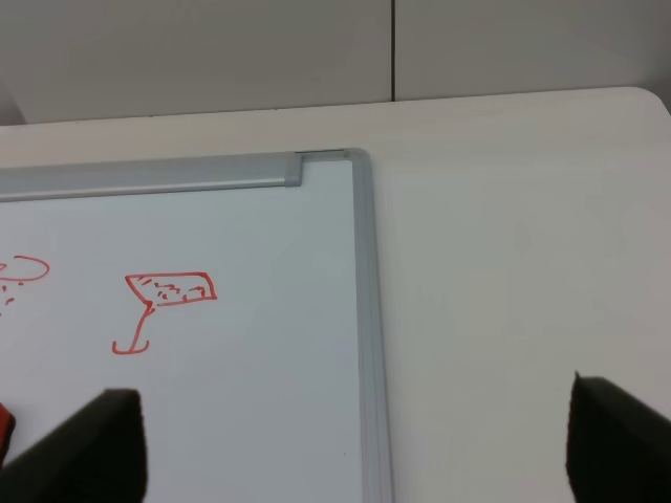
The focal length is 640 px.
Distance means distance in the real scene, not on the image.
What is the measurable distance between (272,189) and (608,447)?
502mm

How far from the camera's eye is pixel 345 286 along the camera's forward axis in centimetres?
49.8

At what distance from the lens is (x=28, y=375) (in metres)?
0.461

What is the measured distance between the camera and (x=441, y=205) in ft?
1.848

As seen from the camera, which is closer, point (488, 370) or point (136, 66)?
point (488, 370)

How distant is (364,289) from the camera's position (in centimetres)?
49.5

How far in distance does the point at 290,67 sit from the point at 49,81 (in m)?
0.253

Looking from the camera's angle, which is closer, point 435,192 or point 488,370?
point 488,370

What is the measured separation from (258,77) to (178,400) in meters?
0.377

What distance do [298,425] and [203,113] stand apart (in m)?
0.408

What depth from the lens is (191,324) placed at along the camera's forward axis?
0.483 m

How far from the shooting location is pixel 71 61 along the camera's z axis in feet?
2.168

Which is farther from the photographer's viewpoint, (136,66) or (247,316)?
(136,66)

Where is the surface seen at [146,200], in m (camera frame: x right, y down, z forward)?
(-0.175, -0.048, 0.585)

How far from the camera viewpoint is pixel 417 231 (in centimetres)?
54.2

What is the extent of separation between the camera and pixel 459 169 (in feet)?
1.967

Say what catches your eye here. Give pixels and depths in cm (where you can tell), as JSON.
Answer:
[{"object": "glass drawing", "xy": [169, 299]}, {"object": "eraser", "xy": [3, 424], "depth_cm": 42.3}]

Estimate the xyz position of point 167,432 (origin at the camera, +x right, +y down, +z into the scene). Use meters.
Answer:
(-0.112, 0.118, 0.421)
